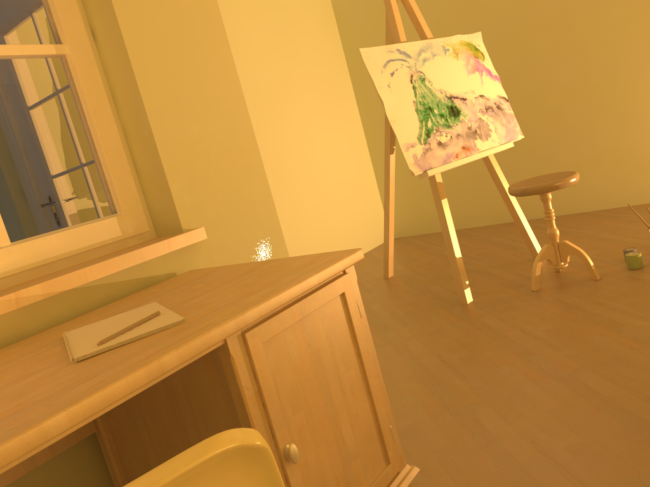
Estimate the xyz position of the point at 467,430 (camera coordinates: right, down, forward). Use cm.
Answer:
(46, 60, 181)

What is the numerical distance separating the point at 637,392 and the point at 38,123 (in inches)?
78.9

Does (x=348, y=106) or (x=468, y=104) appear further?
(x=348, y=106)

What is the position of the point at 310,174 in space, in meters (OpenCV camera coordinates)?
(-0.12, -0.57, 4.64)

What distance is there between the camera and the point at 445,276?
3660 mm

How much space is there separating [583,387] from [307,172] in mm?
3103

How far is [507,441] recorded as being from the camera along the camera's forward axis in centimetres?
169

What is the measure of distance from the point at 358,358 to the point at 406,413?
2.49ft

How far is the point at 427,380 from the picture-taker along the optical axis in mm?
2239

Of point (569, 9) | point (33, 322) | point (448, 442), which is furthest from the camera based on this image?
point (569, 9)

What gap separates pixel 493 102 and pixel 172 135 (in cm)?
225

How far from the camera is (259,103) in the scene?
14.0ft

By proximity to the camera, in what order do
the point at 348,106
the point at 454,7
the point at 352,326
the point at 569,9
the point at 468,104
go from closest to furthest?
the point at 352,326
the point at 468,104
the point at 569,9
the point at 454,7
the point at 348,106

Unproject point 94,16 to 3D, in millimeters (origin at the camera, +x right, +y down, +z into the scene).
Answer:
(-735, -727, 1798)

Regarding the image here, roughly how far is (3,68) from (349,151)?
3.71 m

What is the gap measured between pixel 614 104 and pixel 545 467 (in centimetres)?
338

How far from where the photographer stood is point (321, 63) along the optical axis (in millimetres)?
4934

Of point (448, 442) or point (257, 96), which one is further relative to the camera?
point (257, 96)

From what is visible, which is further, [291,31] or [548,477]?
[291,31]

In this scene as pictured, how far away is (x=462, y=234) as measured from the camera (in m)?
4.79

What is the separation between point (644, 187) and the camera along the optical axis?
4119 mm

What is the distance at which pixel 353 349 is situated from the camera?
136cm

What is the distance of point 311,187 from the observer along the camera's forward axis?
464 centimetres
